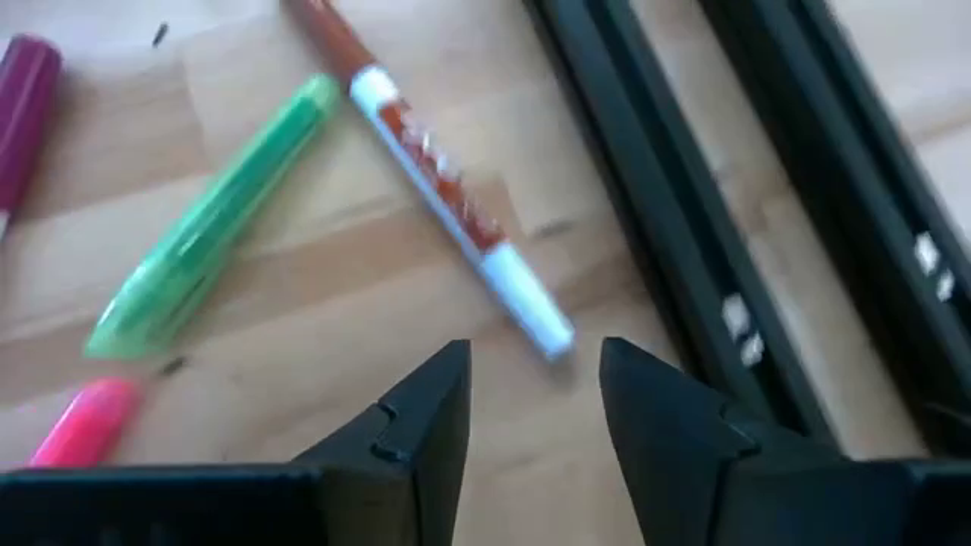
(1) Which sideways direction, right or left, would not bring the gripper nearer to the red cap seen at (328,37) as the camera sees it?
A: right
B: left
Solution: A
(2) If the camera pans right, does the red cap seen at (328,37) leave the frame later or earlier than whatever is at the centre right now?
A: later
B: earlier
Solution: B
